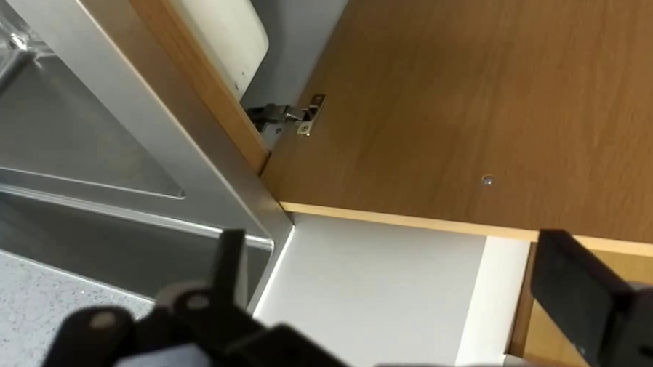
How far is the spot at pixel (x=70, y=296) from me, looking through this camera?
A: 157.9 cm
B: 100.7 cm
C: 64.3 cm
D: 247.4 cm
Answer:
C
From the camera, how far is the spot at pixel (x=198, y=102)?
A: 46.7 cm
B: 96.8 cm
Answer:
A
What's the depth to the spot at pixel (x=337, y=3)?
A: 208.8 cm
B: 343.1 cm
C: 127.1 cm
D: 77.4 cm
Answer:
D
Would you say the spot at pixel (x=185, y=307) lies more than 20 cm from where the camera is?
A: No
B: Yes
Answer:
A
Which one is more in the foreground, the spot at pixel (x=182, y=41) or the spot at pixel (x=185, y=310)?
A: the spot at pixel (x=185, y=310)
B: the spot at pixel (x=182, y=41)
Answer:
A
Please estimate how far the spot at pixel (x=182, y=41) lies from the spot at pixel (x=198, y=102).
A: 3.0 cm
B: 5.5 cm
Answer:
B
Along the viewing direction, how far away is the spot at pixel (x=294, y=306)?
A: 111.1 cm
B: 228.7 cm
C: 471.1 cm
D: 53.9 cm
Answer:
D
